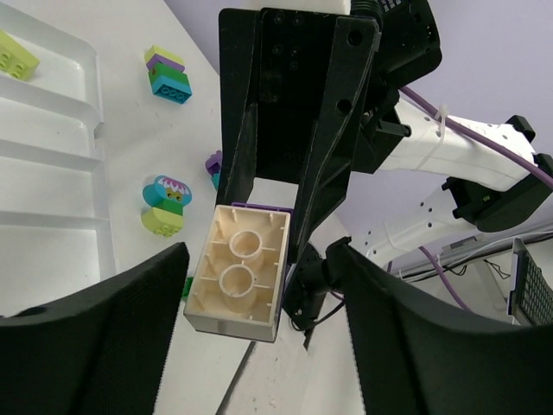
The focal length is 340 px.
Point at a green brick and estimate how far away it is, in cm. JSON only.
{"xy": [160, 69], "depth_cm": 58.7}
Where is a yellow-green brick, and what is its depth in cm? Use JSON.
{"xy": [18, 60], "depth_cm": 39.3}
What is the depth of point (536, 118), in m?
0.66
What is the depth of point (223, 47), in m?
0.18
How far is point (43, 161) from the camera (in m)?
0.39
